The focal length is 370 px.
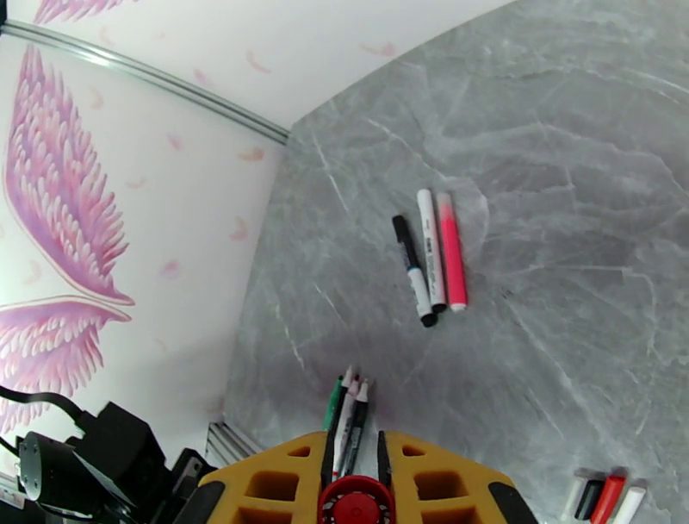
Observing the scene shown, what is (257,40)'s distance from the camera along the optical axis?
22.49 inches

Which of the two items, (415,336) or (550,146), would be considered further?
(415,336)

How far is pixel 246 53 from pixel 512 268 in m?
0.632

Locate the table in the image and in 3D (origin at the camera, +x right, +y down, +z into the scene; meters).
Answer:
(560, 171), at (0.192, -0.085, 0.289)

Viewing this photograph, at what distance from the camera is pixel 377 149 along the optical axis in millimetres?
531

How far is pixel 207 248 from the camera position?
0.772 metres

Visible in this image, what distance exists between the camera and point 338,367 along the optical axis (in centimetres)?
45.5

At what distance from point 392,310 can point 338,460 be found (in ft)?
0.621

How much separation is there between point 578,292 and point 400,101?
0.401 metres

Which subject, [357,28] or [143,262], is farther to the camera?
[143,262]

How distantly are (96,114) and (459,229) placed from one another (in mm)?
786

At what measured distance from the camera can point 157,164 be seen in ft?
2.301

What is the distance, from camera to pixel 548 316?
26.7 centimetres

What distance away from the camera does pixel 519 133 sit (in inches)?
13.21

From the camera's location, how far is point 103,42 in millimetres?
546

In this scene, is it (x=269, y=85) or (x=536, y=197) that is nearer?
(x=536, y=197)

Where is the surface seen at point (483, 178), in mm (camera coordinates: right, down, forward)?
(137, -89, 360)

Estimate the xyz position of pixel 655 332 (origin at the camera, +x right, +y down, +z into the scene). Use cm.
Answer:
(22.0, 5.0, 18.7)

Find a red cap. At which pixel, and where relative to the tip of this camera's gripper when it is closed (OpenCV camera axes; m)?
[355,508], offset (-0.002, 0.002, -0.027)
